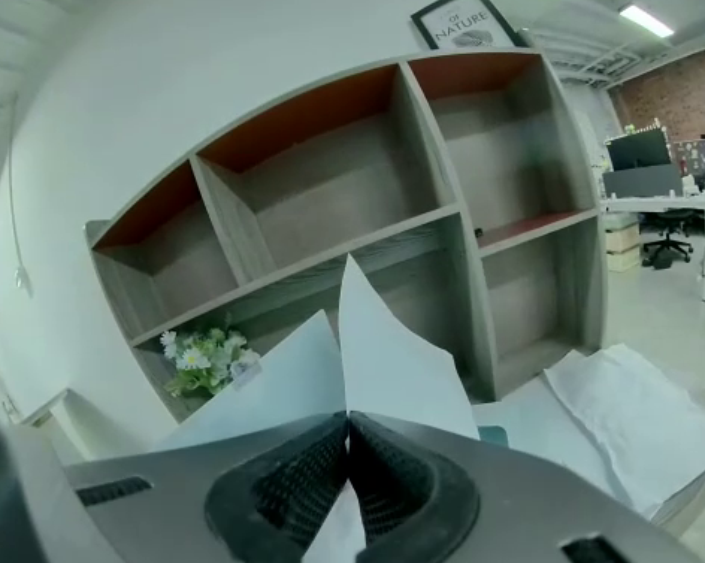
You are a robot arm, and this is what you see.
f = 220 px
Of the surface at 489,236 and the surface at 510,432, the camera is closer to the surface at 510,432.
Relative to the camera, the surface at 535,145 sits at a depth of 34.6 cm.
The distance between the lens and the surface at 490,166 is 37.0 cm.
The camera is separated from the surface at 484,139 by 36.1 cm.
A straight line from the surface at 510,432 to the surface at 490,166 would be 44.5 cm long.
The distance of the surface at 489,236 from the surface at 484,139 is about 20.4 cm.
